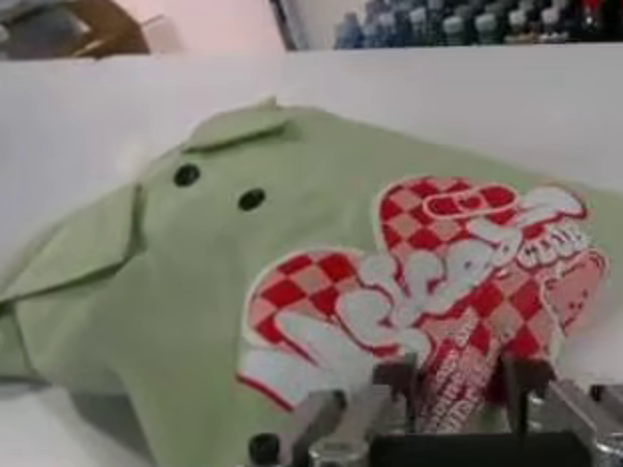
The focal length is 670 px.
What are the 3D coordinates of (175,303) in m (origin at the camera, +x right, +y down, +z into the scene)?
(-0.052, 0.028, 0.279)

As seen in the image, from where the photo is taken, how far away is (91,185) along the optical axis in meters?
0.533

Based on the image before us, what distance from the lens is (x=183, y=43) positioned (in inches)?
114.63

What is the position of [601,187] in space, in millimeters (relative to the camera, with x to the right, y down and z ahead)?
(144, -23, 311)

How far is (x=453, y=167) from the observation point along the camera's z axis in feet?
1.022

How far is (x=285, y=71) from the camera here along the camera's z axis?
2.036 feet

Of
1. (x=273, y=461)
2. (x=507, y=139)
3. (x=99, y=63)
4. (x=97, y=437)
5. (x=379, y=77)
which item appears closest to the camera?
(x=273, y=461)

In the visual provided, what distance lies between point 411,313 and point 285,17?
1359mm

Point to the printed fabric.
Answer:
(409,287)

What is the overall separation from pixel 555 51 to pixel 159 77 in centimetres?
42.0

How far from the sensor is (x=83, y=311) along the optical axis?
0.997 ft

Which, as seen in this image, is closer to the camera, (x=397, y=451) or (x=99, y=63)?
(x=397, y=451)

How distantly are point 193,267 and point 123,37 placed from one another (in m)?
2.862

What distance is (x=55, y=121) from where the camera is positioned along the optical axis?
0.710 m

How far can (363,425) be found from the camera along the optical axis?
6.96 inches

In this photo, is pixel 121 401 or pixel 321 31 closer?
pixel 121 401

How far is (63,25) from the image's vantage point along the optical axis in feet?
10.498

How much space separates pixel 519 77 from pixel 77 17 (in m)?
3.052
